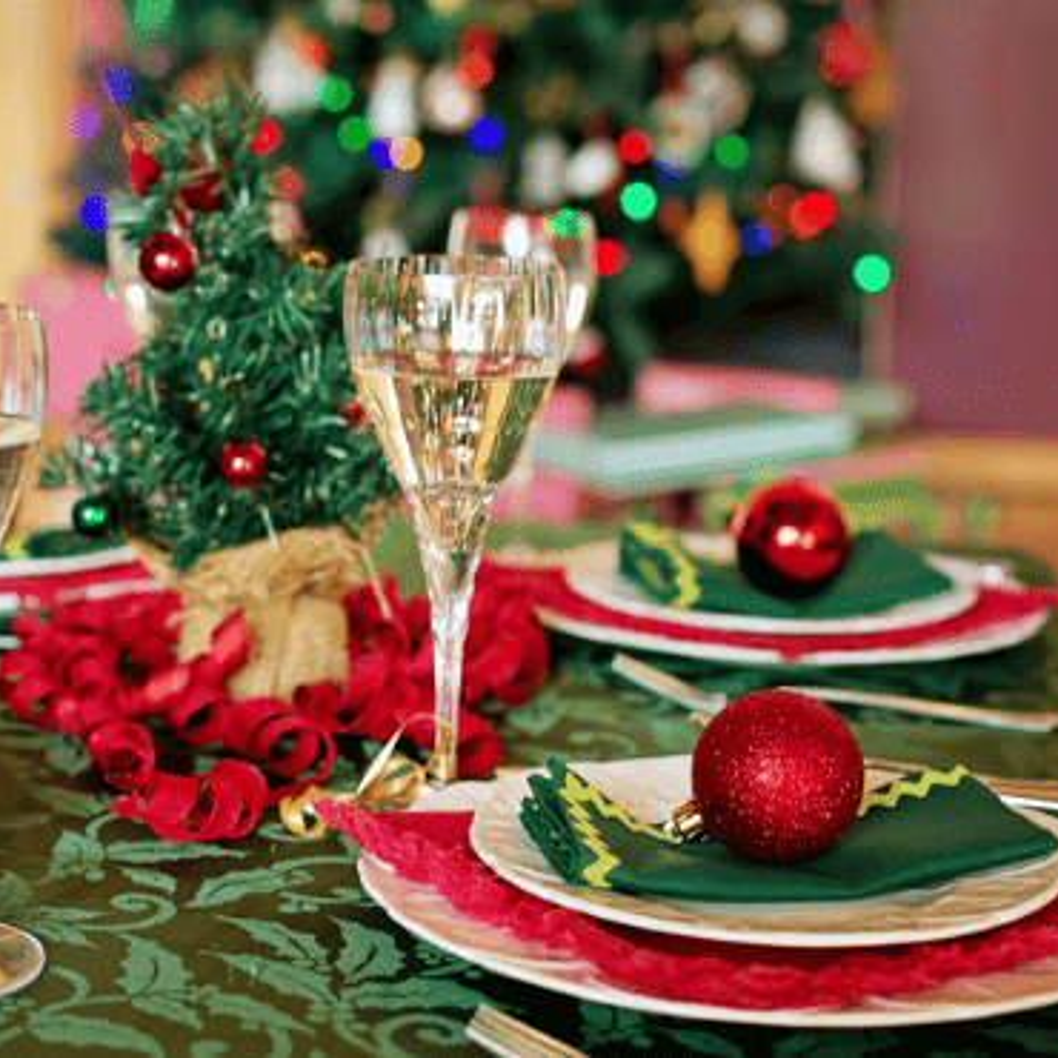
farther one between the green cloth napkin at column 847, row 870 and the red ribbon garland at column 253, row 733 = red ribbon garland
the white plate at column 859, row 1016 distance from viewpoint (inches) = 30
point column 258, row 210 distance from viewpoint (inches) = 44
